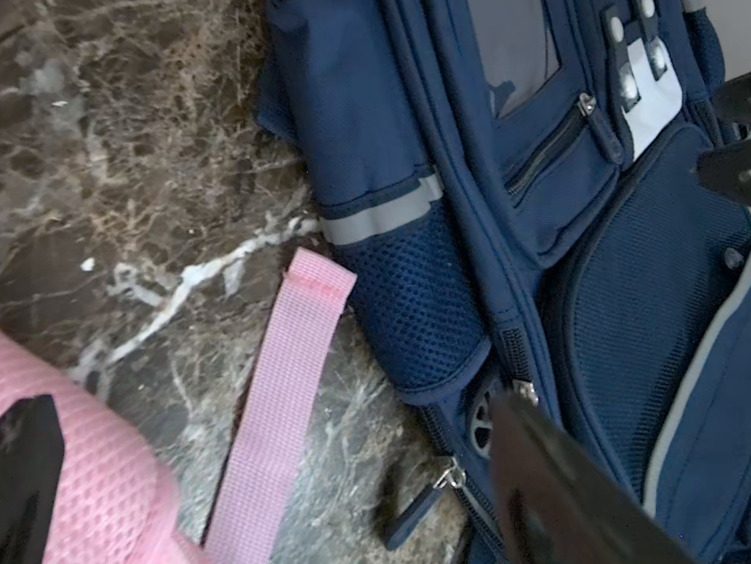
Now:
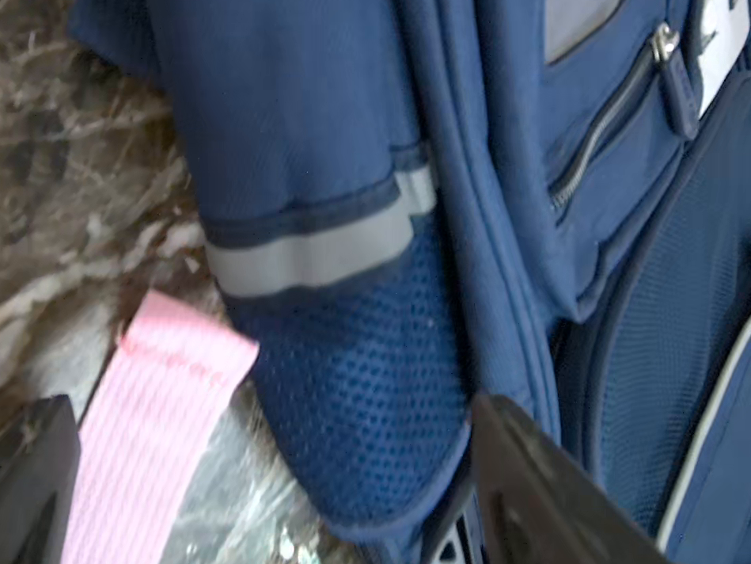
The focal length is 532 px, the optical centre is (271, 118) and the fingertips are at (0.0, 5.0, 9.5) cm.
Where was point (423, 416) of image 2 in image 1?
[454, 320]
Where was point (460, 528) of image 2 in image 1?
[488, 400]
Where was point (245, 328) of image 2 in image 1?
[348, 264]
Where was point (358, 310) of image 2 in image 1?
[405, 248]
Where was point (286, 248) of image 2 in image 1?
[366, 214]
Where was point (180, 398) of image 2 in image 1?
[317, 305]
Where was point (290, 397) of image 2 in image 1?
[375, 302]
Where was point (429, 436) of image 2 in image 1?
[459, 334]
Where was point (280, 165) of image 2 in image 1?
[360, 173]
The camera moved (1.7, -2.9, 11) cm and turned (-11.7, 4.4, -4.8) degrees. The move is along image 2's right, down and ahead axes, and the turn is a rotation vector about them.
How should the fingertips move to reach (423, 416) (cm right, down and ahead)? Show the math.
In image 1: (454, 320)
Lens distortion: small
With the camera's turn undone = (454, 320) rotated by (11.7, -4.4, 4.8) degrees = (389, 212)
Disparity in y = 212 - 416 = -204 px
Pixels from centre = 212 - 118 = 94 px
Depth = (focal length × move down - pixels from centre × move ahead) / disparity = (532 × (-2.9) - 94 × 11) / (-204) = (-1542.8 - 1034) / (-204) = -2576.8 / (-204) = 12.6 cm
Right of the camera ≈ 3.6 cm
Down from the camera ≈ 6.6 cm
Offset = (right, down, depth) - fingertips = (3.6, 6.6, 12.6) - (0.0, 5.0, 9.5) = (3.6, 1.6, 3.1) cm
Would the fingertips close on that exact spot? no
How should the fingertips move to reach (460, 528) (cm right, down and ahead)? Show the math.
In image 1: (488, 400)
Lens distortion: small
With the camera's turn undone = (488, 400) rotated by (11.7, -4.4, 4.8) degrees = (409, 281)
Disparity in y = 281 - 528 = -247 px
Pixels from centre = 281 - 118 = 163 px
Depth = (focal length × move down - pixels from centre × move ahead) / disparity = (532 × (-2.9) - 163 × 11) / (-247) = (-1542.8 - 1793) / (-247) = -3335.8 / (-247) = 13.5 cm
Right of the camera ≈ 4.8 cm
Down from the camera ≈ 9.8 cm
Offset = (right, down, depth) - fingertips = (4.8, 9.8, 13.5) - (0.0, 5.0, 9.5) = (4.8, 4.8, 4.0) cm
Would the fingertips close on that exact spot? no
